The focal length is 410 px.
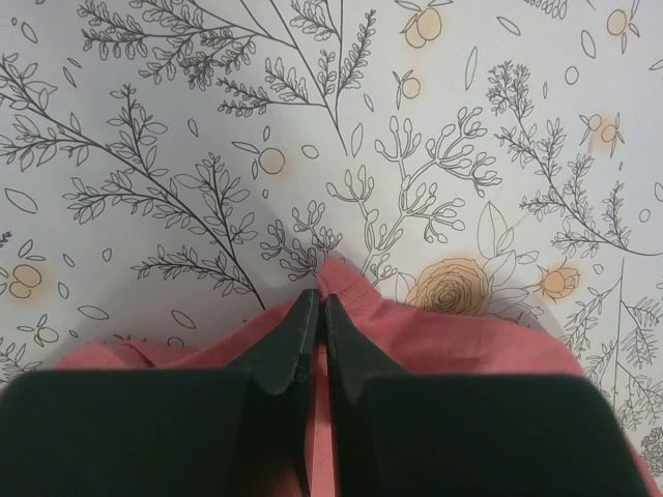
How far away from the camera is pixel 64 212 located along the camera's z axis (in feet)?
0.441

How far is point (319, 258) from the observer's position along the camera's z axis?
6.24 inches

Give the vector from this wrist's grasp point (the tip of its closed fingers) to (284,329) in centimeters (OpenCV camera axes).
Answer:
(-0.9, 0.2, -4.6)

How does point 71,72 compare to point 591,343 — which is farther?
point 591,343

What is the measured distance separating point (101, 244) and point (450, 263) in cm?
13.5

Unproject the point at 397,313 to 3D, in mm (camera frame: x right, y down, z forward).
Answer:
(31, 26, 171)

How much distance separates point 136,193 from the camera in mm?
136

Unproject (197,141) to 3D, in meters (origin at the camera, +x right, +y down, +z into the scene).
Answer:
(-0.042, -0.037, 0.134)

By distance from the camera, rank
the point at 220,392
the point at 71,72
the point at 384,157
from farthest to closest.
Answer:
1. the point at 384,157
2. the point at 71,72
3. the point at 220,392

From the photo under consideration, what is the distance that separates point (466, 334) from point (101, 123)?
16.0 centimetres

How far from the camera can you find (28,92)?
4.72 inches

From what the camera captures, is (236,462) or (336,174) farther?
(336,174)

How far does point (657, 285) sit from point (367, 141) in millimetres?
170

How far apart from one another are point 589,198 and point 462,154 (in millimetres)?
66

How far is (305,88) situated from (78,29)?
0.068 m

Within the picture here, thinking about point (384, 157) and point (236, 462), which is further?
point (384, 157)

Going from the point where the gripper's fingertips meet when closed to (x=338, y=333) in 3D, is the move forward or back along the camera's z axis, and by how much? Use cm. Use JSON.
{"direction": "back", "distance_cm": 4.9}

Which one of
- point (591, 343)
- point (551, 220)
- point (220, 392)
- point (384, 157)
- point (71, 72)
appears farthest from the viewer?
point (591, 343)

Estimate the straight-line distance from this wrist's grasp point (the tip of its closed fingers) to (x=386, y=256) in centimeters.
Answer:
3.5

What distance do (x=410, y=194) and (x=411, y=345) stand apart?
6.4 cm

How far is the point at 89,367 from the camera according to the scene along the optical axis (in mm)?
155

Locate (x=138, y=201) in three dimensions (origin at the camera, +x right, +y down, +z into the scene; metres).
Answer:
(-0.063, -0.017, 0.138)

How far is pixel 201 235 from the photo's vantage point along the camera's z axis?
146 millimetres

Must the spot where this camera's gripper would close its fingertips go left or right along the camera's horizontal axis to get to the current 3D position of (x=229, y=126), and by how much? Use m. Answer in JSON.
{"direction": "left", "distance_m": 0.030}

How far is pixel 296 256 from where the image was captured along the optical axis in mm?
157

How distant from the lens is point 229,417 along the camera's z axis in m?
0.032

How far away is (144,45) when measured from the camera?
12.1 cm
